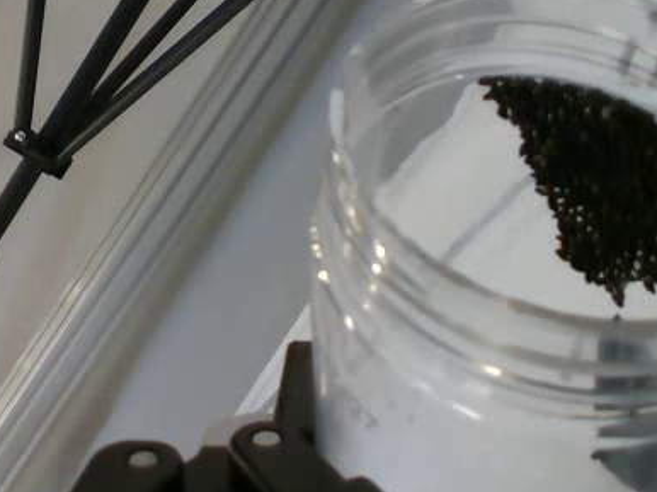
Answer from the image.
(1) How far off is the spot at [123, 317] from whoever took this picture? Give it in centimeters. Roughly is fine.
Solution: 119 centimeters
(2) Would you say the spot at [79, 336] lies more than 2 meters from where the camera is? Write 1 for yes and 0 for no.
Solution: 0
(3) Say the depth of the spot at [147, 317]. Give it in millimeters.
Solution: 1189 millimeters
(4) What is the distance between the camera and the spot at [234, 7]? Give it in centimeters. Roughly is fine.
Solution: 84 centimeters
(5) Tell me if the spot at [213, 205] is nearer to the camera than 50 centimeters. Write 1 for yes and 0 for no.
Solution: 0
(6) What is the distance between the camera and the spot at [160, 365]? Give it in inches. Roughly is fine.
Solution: 44 inches
